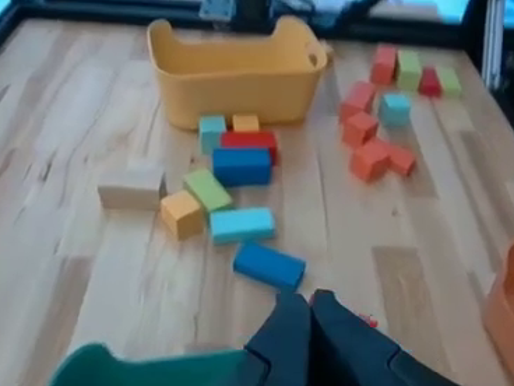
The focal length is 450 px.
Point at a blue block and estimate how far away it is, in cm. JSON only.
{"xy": [263, 265], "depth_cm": 40.6}
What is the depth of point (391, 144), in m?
0.532
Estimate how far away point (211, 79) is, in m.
0.492
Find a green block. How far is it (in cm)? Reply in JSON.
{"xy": [200, 183], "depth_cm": 46.9}
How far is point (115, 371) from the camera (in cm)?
29.3
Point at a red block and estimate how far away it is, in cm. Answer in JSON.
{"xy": [260, 139], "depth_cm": 50.5}
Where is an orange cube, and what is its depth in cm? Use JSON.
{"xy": [359, 127], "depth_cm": 53.5}
